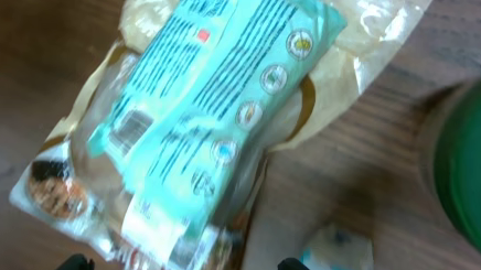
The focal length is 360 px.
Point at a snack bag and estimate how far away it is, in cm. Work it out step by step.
Location: (91, 189)
Endpoints: (123, 9), (313, 134)
Span in pixels = √((313 − 123)² + (134 − 9)²) = 227 px
Actual span ≈ 12.4 cm
Distance from the camera = focal length × actual span ÷ span in pixels = 360 × 12.4 ÷ 227 = 19.7 cm
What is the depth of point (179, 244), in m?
0.185
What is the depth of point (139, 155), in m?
0.168
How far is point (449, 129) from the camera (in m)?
0.096
